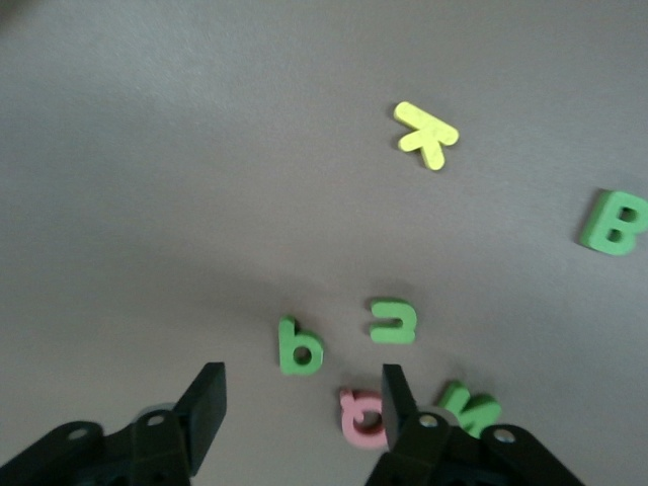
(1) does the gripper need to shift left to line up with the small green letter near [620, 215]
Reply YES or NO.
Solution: NO
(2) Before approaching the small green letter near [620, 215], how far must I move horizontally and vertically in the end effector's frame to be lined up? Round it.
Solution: right: 16 centimeters, up: 8 centimeters
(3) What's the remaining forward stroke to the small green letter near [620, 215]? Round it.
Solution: about 4 centimeters
